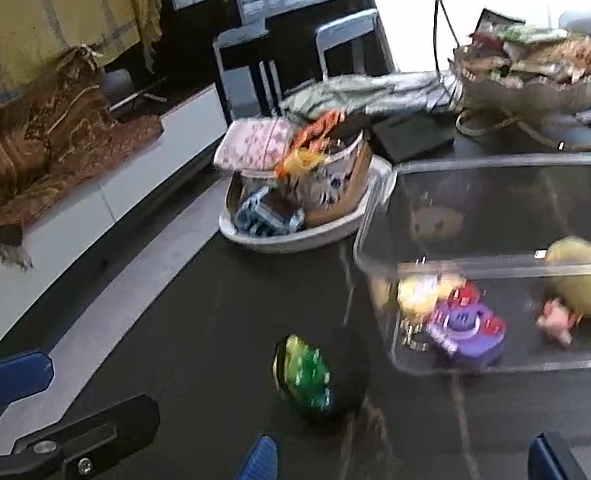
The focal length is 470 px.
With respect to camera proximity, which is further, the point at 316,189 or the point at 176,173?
the point at 176,173

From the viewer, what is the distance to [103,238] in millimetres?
1383

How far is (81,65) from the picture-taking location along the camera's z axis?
1.458 m

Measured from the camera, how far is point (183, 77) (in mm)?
1846

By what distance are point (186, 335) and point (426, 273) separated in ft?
0.851

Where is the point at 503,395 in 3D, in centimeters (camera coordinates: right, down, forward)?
(13.3, 10.0, 26.9)

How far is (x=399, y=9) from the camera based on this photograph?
8.225 ft

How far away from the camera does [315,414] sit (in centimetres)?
28.0

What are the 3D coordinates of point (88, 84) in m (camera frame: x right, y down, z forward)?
(-0.761, -0.569, 1.507)

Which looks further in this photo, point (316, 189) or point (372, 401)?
point (316, 189)

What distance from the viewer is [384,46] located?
2.590 metres

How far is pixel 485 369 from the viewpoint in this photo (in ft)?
0.949

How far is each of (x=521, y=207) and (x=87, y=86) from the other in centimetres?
157.7

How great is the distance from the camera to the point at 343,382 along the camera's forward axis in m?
0.270

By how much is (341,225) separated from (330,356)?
8.49 inches

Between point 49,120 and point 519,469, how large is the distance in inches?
63.47

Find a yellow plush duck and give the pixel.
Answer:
(584, 277)

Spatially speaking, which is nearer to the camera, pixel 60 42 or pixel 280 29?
pixel 60 42
